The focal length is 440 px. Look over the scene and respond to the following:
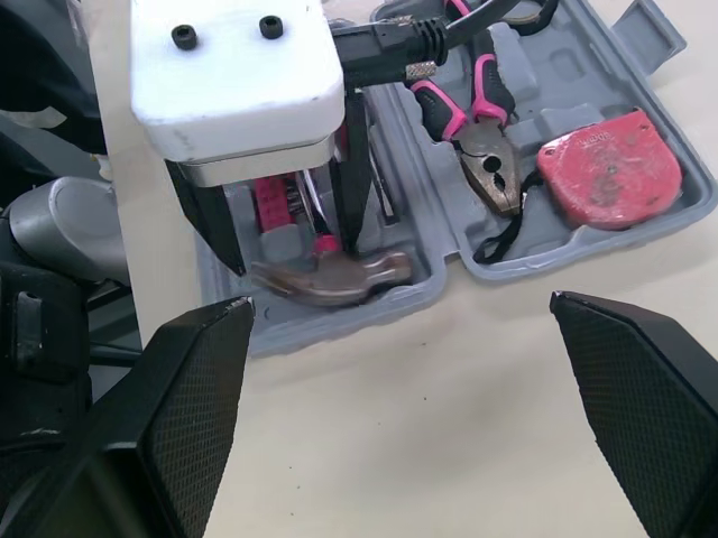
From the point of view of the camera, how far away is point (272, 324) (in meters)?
0.219

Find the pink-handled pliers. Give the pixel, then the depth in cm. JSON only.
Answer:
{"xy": [482, 123], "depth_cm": 23.5}

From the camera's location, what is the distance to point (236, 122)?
3.75 inches

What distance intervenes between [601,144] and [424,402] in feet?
0.502

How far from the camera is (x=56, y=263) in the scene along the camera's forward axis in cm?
35.8

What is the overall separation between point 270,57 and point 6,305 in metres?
0.294

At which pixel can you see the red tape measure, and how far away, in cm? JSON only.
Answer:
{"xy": [611, 169], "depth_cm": 21.2}

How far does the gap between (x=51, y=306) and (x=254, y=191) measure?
7.59 inches

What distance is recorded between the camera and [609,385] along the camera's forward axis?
0.079 meters

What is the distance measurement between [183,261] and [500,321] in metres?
0.176

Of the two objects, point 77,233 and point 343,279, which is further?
point 77,233

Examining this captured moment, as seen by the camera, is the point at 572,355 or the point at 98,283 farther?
the point at 98,283

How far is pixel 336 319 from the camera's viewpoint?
209mm

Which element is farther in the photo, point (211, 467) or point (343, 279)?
point (343, 279)

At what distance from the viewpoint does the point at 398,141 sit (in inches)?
9.34

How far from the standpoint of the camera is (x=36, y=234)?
1.138 ft

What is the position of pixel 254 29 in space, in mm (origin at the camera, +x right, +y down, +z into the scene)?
(-26, -55, 100)

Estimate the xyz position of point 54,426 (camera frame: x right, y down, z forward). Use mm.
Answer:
(-200, 100, 279)

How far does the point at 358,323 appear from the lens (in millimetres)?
209
